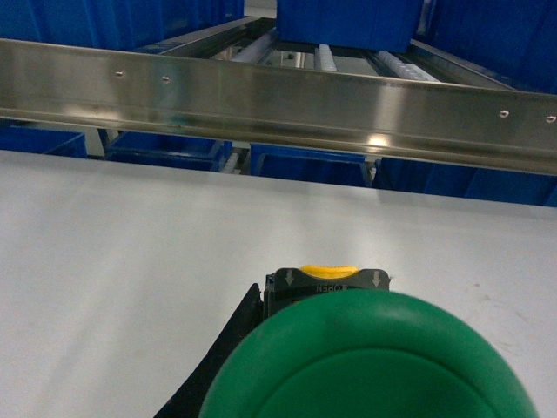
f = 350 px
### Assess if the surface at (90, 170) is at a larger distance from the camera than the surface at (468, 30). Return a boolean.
False

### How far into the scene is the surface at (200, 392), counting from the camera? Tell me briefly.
It's 78 mm away.

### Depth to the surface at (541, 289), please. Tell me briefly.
The depth is 423 mm.

